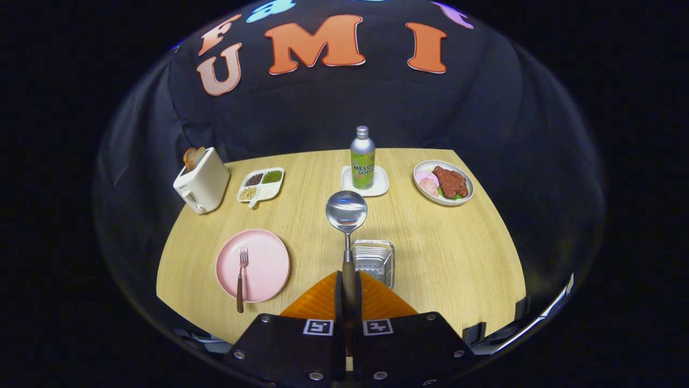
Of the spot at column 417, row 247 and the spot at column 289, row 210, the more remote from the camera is the spot at column 289, row 210.
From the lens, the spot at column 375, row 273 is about 30.5 cm away.
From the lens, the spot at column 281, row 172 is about 57.5 cm away.
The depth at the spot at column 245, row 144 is 72.8 cm.
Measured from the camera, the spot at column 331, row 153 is 66.6 cm away.
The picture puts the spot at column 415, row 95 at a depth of 50.3 cm.
